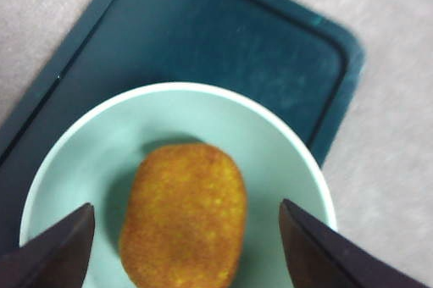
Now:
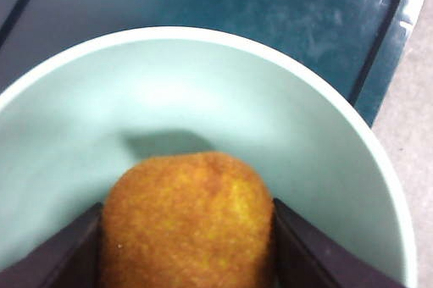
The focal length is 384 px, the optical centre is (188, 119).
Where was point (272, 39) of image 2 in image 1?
[254, 94]
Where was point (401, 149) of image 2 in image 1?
[347, 178]
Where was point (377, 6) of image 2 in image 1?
[330, 75]
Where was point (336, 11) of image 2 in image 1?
[301, 77]
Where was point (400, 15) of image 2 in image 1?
[346, 82]
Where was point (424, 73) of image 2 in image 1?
[364, 124]
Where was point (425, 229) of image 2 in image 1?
[365, 239]
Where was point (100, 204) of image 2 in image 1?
on the gripper
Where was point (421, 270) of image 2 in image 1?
hidden
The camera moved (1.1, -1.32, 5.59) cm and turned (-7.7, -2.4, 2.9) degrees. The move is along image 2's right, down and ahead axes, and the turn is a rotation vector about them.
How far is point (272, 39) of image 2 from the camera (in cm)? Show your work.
Same point in image 1: (254, 94)
Lens distortion: small
Corrected for the turn = (254, 94) rotated by (7.7, 2.4, -2.9) degrees = (269, 37)
Shift in x = 269 - 272 = -3 px, too small to triangulate
Depth by eye ≈ 16.7 cm
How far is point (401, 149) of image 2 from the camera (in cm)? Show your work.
Same point in image 1: (347, 178)
Lens distortion: small
Corrected for the turn = (347, 178) rotated by (7.7, 2.4, -2.9) degrees = (366, 118)
Shift in x = 366 - 401 = -35 px
Pixels from centre = 366 - 188 = 178 px
Depth = (focal length · move right - pixels from centre · move ahead) / shift = (384 · 1.1 - 178 · 5.59) / (-35) = (422.4 - 995.02) / (-35) = -572.62 / (-35) = 16.4 cm
